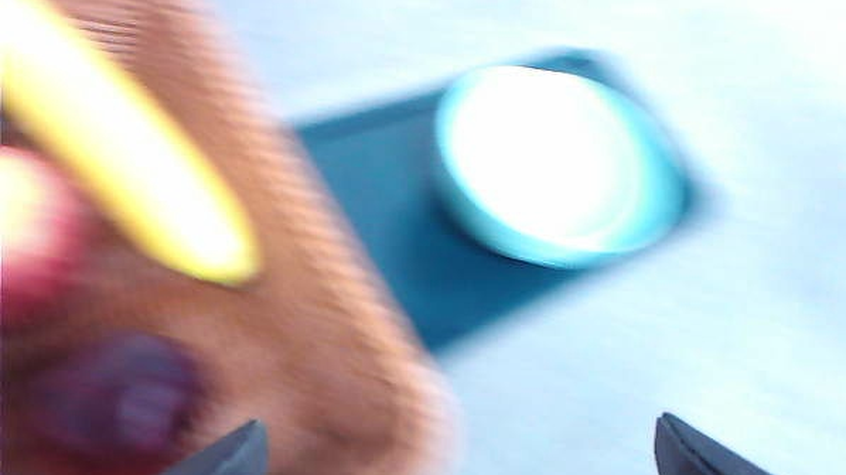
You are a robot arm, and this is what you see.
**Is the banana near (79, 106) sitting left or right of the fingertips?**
left

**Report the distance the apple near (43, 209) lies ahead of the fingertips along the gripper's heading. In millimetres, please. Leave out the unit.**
124

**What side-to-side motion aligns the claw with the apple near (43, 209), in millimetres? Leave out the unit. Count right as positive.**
-154

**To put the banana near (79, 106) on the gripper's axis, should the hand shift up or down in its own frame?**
up

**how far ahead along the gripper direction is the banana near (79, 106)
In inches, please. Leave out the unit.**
6.7

